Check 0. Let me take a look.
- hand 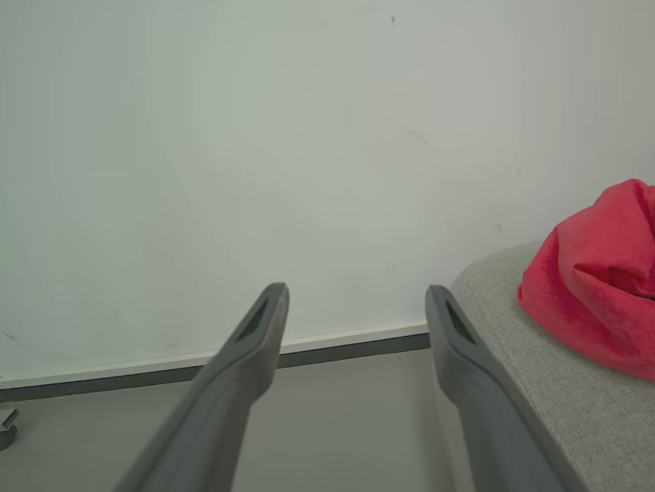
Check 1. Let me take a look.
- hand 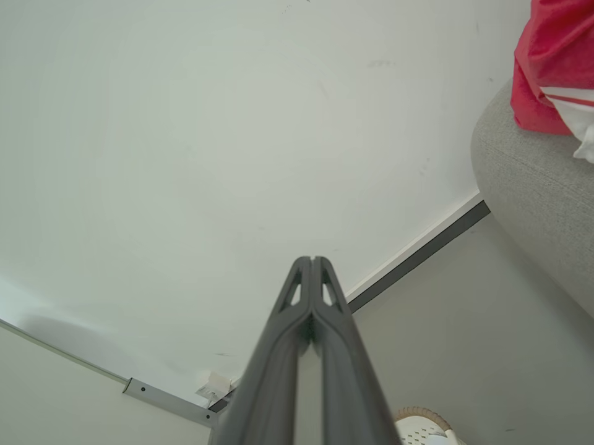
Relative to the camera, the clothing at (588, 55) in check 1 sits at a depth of 17 cm.
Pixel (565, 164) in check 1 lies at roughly 24 cm from the camera.
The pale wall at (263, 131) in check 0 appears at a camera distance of 56 cm.
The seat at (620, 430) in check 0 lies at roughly 17 cm from the camera.
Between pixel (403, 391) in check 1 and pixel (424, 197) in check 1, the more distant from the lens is pixel (424, 197) in check 1.
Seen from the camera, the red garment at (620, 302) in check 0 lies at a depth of 18 cm.
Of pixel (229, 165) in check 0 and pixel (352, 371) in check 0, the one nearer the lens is pixel (229, 165) in check 0.
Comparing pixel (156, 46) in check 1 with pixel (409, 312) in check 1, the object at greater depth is pixel (409, 312) in check 1.
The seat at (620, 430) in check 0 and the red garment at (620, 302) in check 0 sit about 7 cm from each other.
